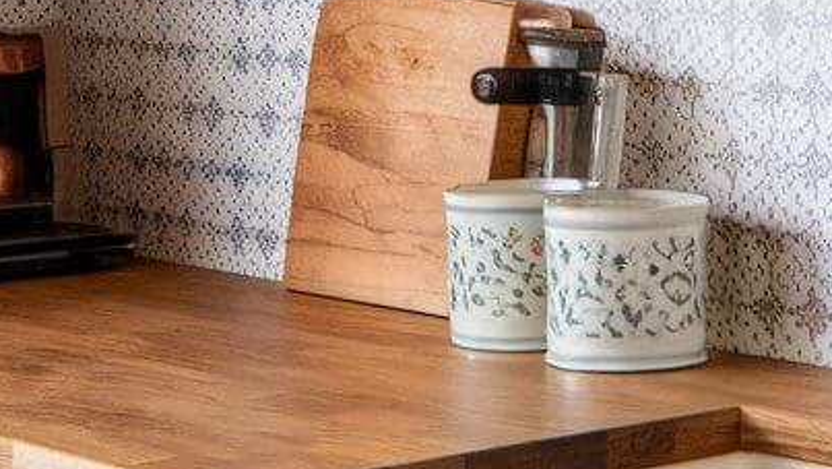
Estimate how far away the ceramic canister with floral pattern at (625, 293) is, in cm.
214.3
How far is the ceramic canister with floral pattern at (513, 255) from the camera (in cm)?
224.8
